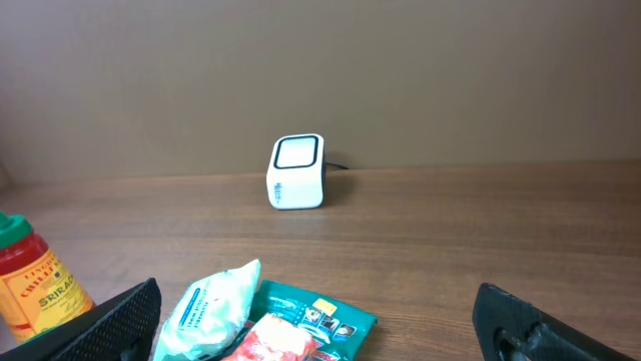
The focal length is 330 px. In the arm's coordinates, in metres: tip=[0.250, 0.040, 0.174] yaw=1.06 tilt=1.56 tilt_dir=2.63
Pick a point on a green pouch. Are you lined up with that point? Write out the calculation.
Green pouch: at (339, 325)
Where the gripper would land if lowered vertically: below the picture
Gap right in the picture ≈ -0.003 m
Gap up in the picture ≈ 0.137 m
Picture right, in the arm's axes = (cos(yaw), sin(yaw)) = (cos(1.06), sin(1.06)) = (0.489, 0.872)
Picture up, in the arm's axes = (-sin(yaw), cos(yaw)) = (-0.872, 0.489)
Move = gap right * picture right + gap up * picture up = -0.003 * (0.489, 0.872) + 0.137 * (-0.872, 0.489) = (-0.121, 0.064) m
New position = tip + move = (0.250, 0.040) + (-0.121, 0.064) = (0.129, 0.104) m
Distance to move = sqrt((-0.121)^2 + 0.064^2) = 0.137 m
Lined up (within 0.02 m)? 0.137 >= 0.02, so no
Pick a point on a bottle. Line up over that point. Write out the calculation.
Bottle: at (45, 299)
Where the gripper would land if lowered vertically: below the picture
Gap right in the picture ≈ -0.243 m
Gap up in the picture ≈ 0.129 m
Picture right, in the arm's axes = (cos(yaw), sin(yaw)) = (cos(1.06), sin(1.06)) = (0.489, 0.872)
Picture up, in the arm's axes = (-sin(yaw), cos(yaw)) = (-0.872, 0.489)
Move = gap right * picture right + gap up * picture up = -0.243 * (0.489, 0.872) + 0.129 * (-0.872, 0.489) = (-0.231, -0.149) m
New position = tip + move = (0.250, 0.040) + (-0.231, -0.149) = (0.019, -0.109) m
Distance to move = sqrt((-0.231)^2 + (-0.149)^2) = 0.275 m
Lined up before moving (within 0.02 m)? 0.275 >= 0.02, so no
